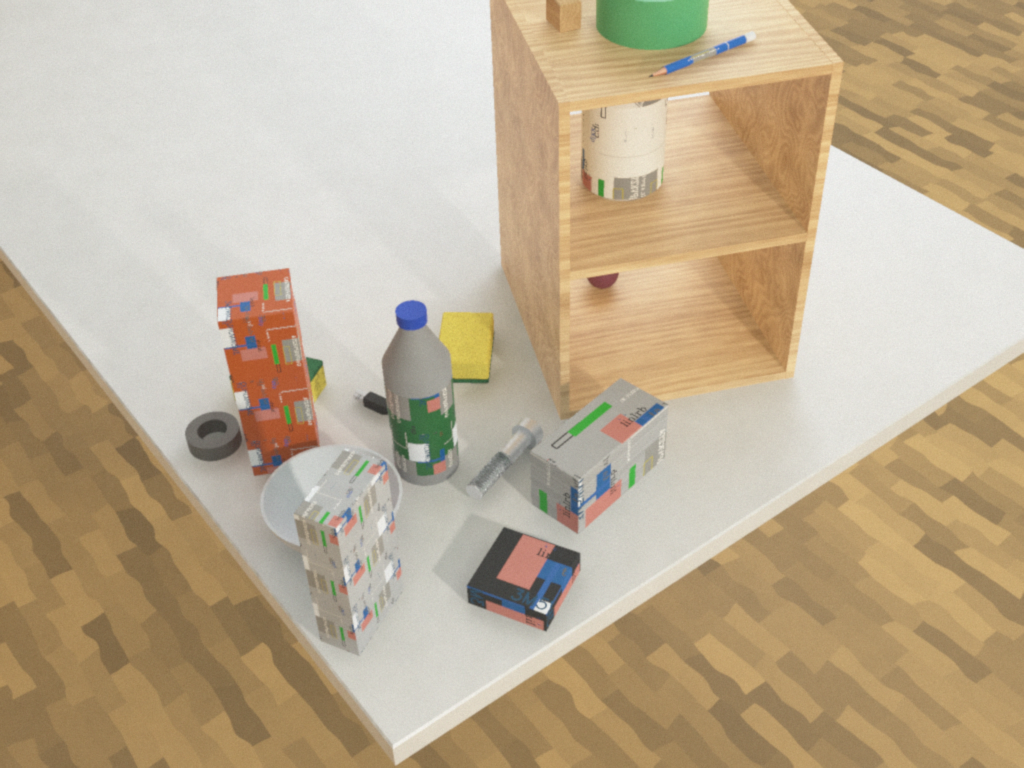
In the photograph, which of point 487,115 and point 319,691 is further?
point 319,691

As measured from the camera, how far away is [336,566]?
1075mm

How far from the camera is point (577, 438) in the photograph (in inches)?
49.08

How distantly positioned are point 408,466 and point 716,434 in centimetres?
33.1

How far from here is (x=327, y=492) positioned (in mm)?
1068

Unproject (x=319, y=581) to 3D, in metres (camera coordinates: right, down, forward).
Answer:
(-0.167, 0.172, 1.103)

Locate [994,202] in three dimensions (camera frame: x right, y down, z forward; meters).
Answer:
(1.164, -0.438, 3.061)

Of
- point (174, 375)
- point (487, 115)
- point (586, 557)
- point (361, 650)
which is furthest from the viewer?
point (487, 115)

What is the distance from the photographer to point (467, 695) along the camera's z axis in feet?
3.679

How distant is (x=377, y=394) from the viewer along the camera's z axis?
139.8cm

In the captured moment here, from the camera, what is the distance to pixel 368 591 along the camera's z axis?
1134 millimetres

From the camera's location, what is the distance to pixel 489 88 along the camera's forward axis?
192.5cm

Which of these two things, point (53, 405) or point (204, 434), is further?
point (53, 405)

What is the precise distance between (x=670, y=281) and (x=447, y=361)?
0.412 meters

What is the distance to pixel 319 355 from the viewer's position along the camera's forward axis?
147.2 cm

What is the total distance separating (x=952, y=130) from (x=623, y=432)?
241.3 cm

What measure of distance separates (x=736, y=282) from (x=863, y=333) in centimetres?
16.0
